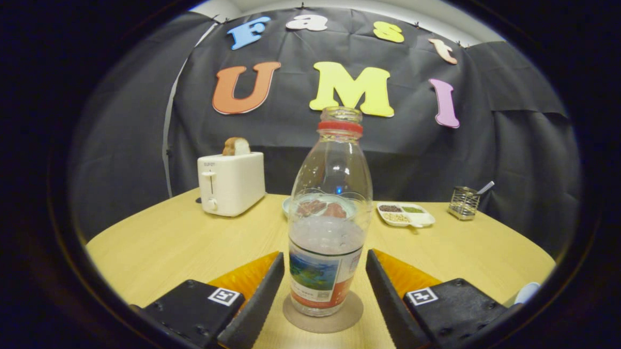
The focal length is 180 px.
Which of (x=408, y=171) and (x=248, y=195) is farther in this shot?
(x=408, y=171)

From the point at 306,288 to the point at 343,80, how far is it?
31.15 inches

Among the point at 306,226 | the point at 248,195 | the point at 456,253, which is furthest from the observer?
the point at 248,195

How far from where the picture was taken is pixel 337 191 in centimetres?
10.6

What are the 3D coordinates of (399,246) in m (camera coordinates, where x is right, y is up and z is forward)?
(0.173, -0.160, 0.282)

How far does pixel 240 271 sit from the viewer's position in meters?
0.10

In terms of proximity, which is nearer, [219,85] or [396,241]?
[396,241]

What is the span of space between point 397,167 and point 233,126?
70.6 cm

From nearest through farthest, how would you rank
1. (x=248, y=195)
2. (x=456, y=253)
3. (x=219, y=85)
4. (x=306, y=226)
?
(x=306, y=226) → (x=456, y=253) → (x=248, y=195) → (x=219, y=85)

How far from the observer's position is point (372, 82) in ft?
2.10

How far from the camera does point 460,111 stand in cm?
61.1

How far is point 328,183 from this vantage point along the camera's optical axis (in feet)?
0.35

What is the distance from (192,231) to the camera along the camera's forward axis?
0.31 m

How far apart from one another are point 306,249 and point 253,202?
398 mm

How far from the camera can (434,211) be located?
1.420ft

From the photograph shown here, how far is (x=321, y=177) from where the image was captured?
0.358 feet

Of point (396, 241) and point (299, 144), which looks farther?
point (299, 144)

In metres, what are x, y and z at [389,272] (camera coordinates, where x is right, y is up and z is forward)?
(0.056, -0.080, 0.097)

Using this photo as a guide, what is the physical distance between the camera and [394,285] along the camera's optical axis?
78 mm

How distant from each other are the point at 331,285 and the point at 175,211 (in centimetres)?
50.7

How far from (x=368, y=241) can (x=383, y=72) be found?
80.9 centimetres

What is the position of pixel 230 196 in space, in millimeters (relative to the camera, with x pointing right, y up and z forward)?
(-192, -58, 387)

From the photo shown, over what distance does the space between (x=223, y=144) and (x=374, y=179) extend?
64.2cm
